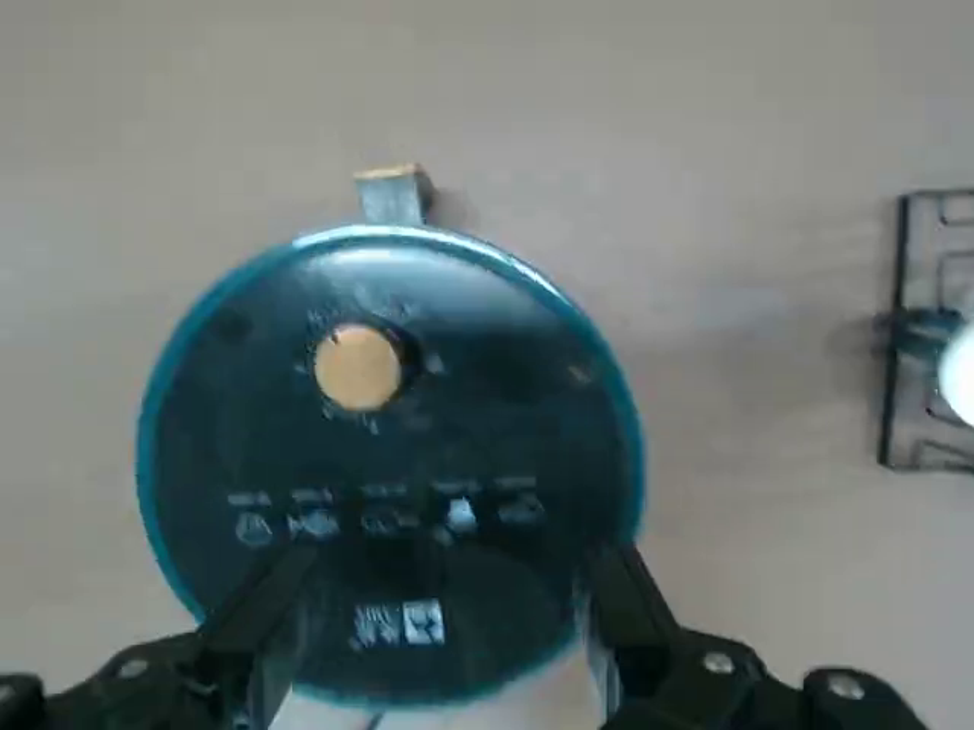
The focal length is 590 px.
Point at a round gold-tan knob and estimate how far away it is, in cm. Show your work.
Pixel: (356, 361)
Endpoints: (314, 367), (401, 367)
Size in pixels = 401 − 314 = 87 px
Actual size ≈ 3.1 cm
Depth = focal length × actual size / size in pixels = 590 × 3.1 / 87 = 21.0 cm
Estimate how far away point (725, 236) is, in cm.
47.4
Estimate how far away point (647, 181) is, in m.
0.47
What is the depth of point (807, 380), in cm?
49.0
